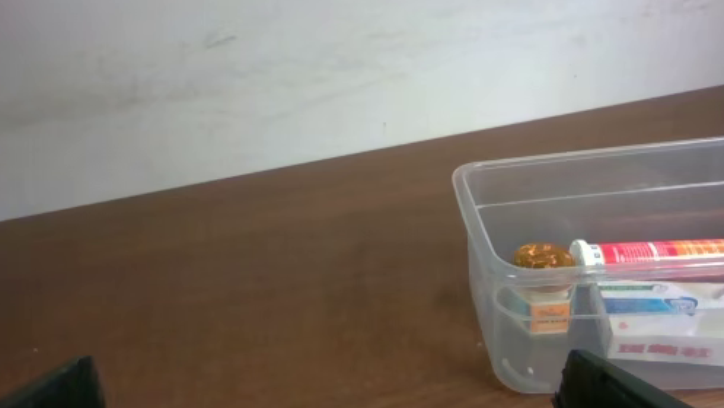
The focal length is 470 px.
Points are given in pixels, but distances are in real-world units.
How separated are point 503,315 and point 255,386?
0.168 metres

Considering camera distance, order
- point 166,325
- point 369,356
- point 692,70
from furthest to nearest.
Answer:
point 692,70 > point 166,325 > point 369,356

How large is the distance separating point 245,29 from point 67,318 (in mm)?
359

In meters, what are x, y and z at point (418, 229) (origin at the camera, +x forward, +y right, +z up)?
(0.457, 0.054, -0.025)

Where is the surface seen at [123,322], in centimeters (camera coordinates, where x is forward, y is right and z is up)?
(38.3, -20.1, -10.0)

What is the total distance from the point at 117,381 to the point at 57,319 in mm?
118

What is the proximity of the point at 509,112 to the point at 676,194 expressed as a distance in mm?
340

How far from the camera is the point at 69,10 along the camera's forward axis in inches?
19.77

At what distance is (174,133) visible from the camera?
0.583 metres

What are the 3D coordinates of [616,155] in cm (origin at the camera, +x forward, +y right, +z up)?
(33.3, 17.4, 3.3)

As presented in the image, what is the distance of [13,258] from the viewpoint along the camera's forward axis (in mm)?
498

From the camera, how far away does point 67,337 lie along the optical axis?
1.228 feet

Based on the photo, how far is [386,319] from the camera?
35.3 centimetres

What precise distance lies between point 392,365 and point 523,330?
9.6 centimetres

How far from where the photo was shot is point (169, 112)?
57.1 centimetres

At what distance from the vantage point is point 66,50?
518mm

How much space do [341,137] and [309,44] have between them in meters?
0.125

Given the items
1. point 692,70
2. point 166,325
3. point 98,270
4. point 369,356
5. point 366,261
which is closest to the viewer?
point 369,356

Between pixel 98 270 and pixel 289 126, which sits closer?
pixel 98 270

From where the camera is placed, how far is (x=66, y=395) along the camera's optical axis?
79mm

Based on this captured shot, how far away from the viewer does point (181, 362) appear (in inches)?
13.30

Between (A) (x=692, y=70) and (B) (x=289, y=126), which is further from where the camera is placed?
(A) (x=692, y=70)
